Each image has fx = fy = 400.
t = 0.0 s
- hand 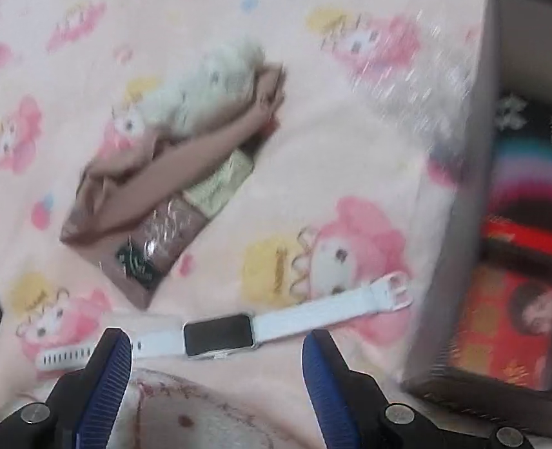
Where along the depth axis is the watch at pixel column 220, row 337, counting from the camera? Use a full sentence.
Measured from the camera, the watch at pixel column 220, row 337 is 0.22 m away.

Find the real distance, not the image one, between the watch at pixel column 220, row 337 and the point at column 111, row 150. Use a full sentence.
The vector from the watch at pixel column 220, row 337 to the point at column 111, row 150 has a length of 0.18 m.

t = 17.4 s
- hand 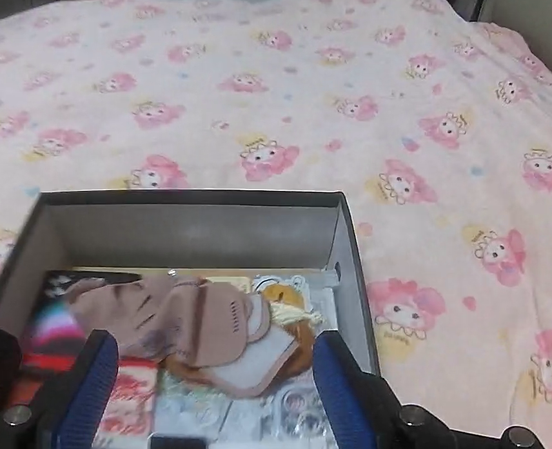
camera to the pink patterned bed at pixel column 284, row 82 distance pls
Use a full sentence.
Looking through the camera, the pink patterned bed at pixel column 284, row 82 is about 0.69 m away.

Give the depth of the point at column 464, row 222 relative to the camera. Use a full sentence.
Measured from the camera, the point at column 464, row 222 is 0.46 m away.

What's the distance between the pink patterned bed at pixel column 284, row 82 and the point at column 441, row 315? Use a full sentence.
The point at column 441, row 315 lies at a distance from the pink patterned bed at pixel column 284, row 82 of about 0.49 m.

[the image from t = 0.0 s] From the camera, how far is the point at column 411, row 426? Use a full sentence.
The depth of the point at column 411, row 426 is 0.07 m.

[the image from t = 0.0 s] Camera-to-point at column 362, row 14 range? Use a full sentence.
The camera is separated from the point at column 362, row 14 by 0.31 m.

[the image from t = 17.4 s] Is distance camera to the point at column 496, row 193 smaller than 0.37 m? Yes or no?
No.

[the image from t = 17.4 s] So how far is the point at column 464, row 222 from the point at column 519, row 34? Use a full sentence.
The Euclidean distance from the point at column 464, row 222 to the point at column 519, row 34 measures 0.74 m.

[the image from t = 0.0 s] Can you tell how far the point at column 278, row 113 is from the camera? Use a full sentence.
Looking through the camera, the point at column 278, row 113 is about 0.28 m away.

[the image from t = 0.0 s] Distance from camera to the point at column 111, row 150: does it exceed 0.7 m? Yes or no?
No.

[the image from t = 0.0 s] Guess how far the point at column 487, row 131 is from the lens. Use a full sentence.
The depth of the point at column 487, row 131 is 0.16 m.

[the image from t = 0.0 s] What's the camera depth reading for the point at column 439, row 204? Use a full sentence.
From the lens, the point at column 439, row 204 is about 0.23 m away.

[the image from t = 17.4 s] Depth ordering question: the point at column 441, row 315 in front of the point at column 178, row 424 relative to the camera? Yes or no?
No.

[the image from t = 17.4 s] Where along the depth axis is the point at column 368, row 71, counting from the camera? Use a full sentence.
The range from the camera to the point at column 368, row 71 is 0.73 m.

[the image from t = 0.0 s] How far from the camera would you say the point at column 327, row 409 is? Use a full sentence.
The distance between the lens and the point at column 327, row 409 is 0.09 m.

